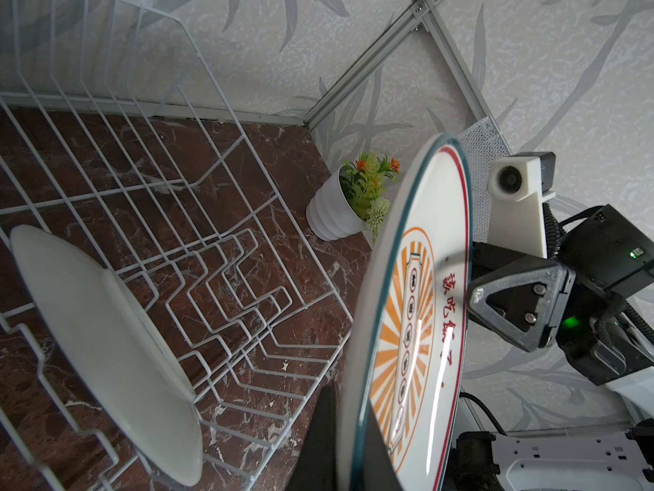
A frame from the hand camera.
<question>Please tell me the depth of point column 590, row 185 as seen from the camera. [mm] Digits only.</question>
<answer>534</answer>
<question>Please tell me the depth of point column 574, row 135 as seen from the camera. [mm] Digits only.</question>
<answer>526</answer>
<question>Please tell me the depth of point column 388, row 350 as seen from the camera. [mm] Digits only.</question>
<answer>131</answer>
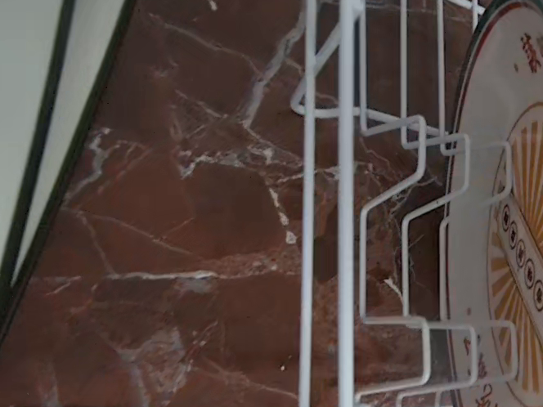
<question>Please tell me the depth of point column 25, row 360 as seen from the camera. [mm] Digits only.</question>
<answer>255</answer>
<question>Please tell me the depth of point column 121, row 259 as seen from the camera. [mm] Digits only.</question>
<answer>272</answer>
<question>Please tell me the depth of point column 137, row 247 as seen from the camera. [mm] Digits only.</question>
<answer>275</answer>
